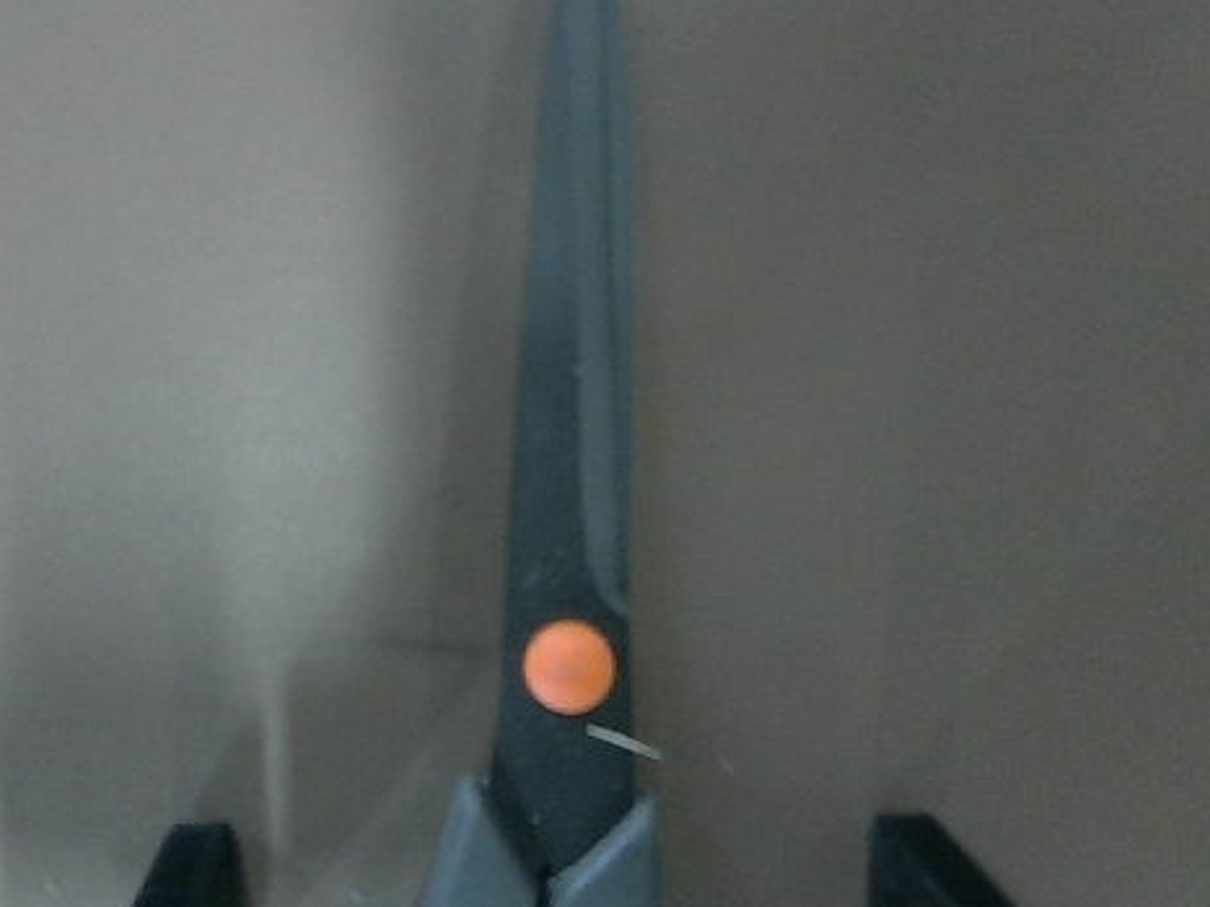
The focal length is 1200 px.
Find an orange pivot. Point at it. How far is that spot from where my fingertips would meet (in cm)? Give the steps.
Where the fingertips would meet: at (542, 862), depth ≈ 16.0 cm
Orange pivot: at (568, 667), depth ≈ 13.5 cm
Ahead = object depth − fingertip depth = 13.5 − 16.0 = -2.5 cm
Right of the fingertips ≈ 0.1 cm
Down from the fingertips ≈ -3.1 cm
Total distance = √(ahead² + right² + down²) = √((-2.5)² + 0.1² + (-3.1)²) = 4.0 cm
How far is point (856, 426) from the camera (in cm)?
14.0
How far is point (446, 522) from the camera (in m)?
0.142
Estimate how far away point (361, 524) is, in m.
0.142
